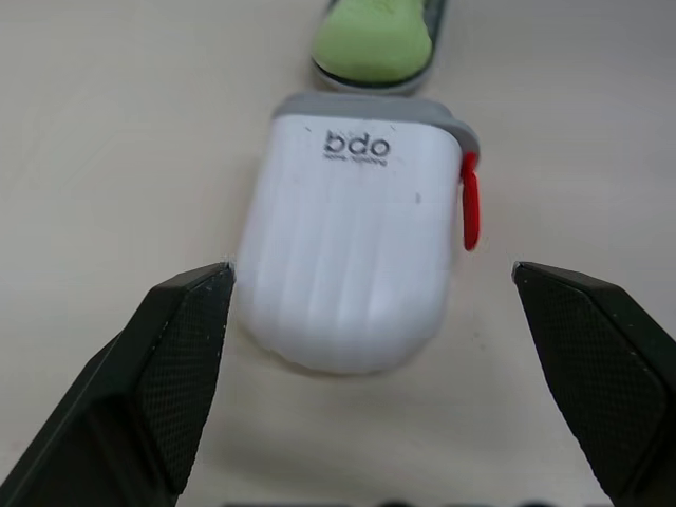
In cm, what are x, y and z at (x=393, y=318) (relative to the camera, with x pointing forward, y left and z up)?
(10.3, -1.3, -1.6)

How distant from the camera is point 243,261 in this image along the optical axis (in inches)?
4.43

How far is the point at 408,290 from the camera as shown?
0.105 m

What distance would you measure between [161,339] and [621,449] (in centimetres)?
7.4

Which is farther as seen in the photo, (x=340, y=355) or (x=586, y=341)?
(x=340, y=355)

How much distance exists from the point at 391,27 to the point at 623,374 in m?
0.138

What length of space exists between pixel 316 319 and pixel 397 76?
106 mm

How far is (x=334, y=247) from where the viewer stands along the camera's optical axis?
0.359ft

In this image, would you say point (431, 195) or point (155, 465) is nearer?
point (155, 465)

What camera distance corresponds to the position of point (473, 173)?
0.433 feet

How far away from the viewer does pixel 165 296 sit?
0.074 meters

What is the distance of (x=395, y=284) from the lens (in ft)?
0.344

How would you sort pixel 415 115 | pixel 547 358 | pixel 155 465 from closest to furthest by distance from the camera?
pixel 155 465 → pixel 547 358 → pixel 415 115

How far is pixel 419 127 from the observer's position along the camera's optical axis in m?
0.121

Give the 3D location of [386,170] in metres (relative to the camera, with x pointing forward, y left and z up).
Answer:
(0.117, -0.013, 0.023)

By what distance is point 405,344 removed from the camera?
0.105 m

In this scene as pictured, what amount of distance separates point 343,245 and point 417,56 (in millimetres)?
92

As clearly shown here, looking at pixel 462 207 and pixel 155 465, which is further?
pixel 462 207

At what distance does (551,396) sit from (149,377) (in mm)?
76

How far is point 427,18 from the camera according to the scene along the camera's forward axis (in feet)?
0.525

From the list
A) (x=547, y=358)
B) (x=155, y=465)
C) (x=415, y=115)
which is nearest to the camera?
(x=155, y=465)

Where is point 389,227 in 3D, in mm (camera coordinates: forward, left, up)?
(111, -13, 7)

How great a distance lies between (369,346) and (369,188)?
43mm
